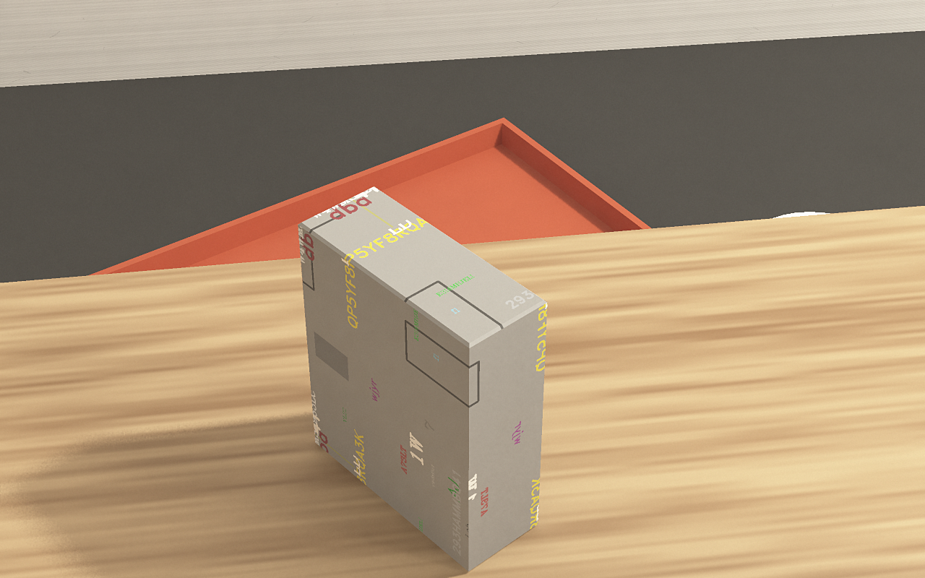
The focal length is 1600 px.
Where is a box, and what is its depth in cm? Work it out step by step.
Position in the image: (425, 373)
Edge pixels: (418, 217), (445, 551)
Size in pixels = sqrt((445 - 418)^2 + (551 - 217)^2) = 335 px
Physical size ≈ 10.0 cm
Depth = focal length * physical size / size in pixels = 1600 * 10.0 / 335 = 47.8 cm
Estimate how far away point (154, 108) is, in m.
1.127
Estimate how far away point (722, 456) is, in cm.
50.7
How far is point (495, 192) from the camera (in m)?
1.041
